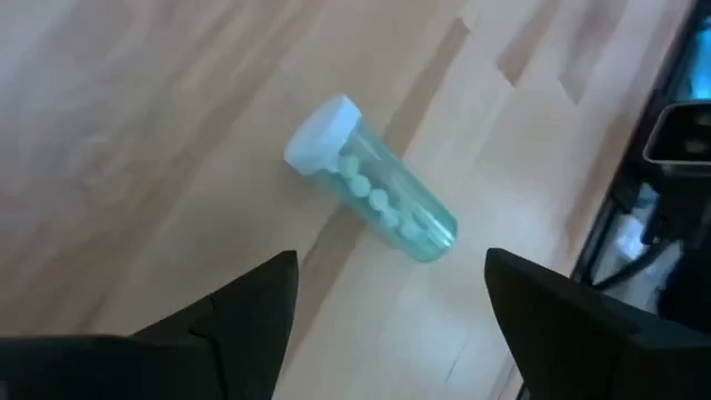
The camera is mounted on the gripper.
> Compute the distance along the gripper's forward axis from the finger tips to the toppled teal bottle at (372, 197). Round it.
1 cm
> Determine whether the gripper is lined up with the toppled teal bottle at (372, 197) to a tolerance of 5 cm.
yes
